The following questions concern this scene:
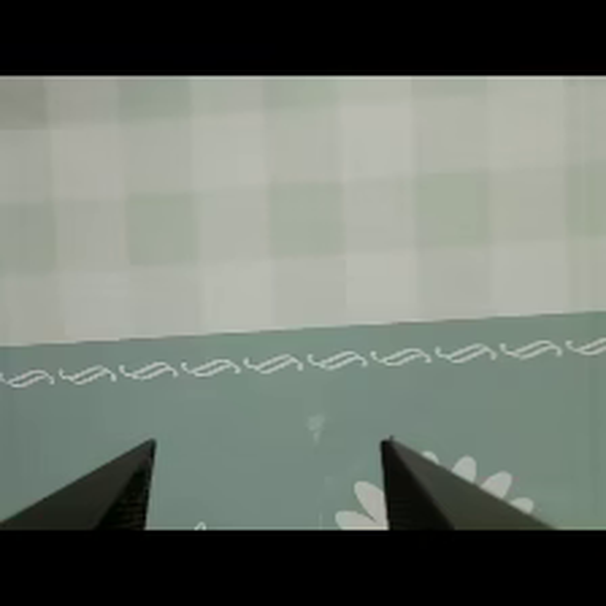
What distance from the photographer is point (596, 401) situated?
1.118 ft

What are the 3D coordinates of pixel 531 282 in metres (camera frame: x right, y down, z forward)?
(0.146, -0.029, 0.338)

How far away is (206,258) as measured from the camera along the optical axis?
346 millimetres

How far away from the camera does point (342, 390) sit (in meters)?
0.35

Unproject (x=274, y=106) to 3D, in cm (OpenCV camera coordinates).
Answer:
(0.6, -12.5, 33.7)

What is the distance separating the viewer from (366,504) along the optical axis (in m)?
0.35

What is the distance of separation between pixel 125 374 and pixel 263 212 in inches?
4.74

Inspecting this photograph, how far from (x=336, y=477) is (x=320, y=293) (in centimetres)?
10.4

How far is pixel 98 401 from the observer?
13.98 inches

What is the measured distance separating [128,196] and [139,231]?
0.80 inches

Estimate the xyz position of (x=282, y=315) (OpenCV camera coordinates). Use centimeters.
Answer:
(1.1, -1.2, 34.7)

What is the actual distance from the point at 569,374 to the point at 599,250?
69mm

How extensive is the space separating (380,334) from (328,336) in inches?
1.12

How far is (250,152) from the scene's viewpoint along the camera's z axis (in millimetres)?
340

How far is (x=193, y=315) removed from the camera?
34.9cm

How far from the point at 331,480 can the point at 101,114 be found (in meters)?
0.24

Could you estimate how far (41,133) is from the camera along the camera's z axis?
0.34 meters

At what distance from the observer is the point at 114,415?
355 millimetres
